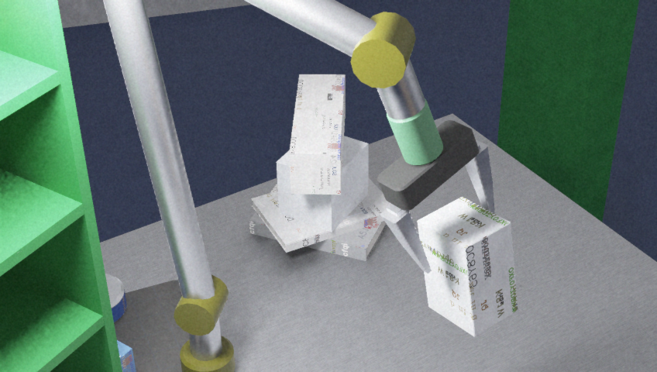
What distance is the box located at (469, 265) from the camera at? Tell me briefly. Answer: Roughly 115.7 cm from the viewpoint.
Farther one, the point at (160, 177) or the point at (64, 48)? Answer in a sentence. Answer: The point at (160, 177) sits farther back.
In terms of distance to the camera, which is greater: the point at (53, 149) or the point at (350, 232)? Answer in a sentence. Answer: My answer is the point at (350, 232).
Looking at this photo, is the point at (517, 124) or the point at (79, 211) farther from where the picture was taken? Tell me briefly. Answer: the point at (517, 124)
